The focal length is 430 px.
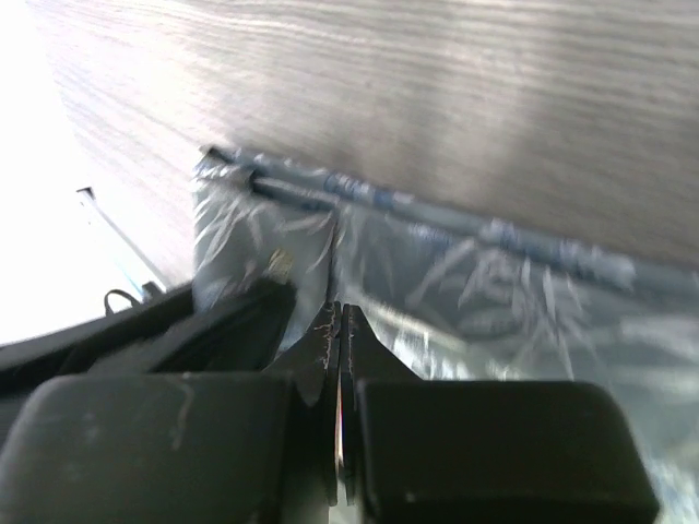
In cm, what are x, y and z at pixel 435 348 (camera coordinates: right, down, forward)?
(2.6, 2.7, 13.1)

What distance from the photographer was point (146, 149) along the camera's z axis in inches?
11.05

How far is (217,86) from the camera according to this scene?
0.595 ft

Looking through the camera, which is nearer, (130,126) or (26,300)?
(130,126)

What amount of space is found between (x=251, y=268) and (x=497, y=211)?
8.0 cm

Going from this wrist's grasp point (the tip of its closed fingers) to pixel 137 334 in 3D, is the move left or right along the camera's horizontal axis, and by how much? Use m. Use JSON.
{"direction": "left", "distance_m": 0.061}

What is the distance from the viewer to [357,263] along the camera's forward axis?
14.4cm

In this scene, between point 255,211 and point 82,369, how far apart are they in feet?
0.217

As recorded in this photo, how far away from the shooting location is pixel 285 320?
150 mm

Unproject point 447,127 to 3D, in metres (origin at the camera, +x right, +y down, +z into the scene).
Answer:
(0.024, -0.034, 0.107)

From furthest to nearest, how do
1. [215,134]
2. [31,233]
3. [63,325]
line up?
[63,325] → [31,233] → [215,134]

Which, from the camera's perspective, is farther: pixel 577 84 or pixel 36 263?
pixel 36 263

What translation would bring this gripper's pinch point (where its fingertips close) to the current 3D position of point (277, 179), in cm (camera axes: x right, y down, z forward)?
(-2.5, -4.9, 1.4)

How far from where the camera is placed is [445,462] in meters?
0.031

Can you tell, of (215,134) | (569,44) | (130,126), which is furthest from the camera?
(130,126)

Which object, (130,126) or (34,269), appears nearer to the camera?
(130,126)

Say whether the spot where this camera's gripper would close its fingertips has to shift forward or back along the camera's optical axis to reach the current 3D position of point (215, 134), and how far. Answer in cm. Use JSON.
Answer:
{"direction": "forward", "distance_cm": 5.1}

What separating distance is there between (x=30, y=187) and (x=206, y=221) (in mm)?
505

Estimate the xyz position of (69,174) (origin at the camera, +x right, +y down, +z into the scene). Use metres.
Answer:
(-0.353, -0.109, 0.530)

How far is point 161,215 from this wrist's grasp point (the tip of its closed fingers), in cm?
22.3

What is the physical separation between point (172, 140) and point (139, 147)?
0.065 meters

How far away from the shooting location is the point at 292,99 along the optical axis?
148 millimetres

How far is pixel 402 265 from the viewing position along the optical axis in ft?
0.434

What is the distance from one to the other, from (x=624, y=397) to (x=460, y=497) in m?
0.086

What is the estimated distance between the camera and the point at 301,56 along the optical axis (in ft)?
0.444

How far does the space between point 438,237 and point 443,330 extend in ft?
0.091

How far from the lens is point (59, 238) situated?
0.561 metres
